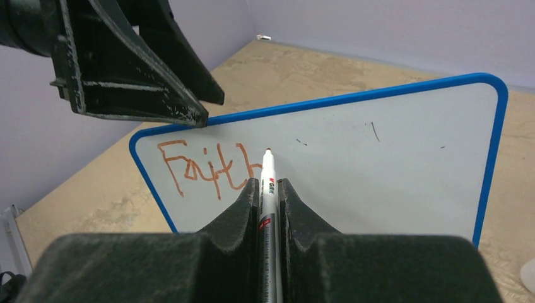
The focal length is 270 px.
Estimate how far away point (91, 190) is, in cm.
53.5
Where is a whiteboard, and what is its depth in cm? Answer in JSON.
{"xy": [385, 151], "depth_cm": 22.3}
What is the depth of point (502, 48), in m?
0.452
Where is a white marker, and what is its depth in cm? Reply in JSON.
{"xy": [268, 211], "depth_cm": 12.4}
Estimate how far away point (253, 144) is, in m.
0.234
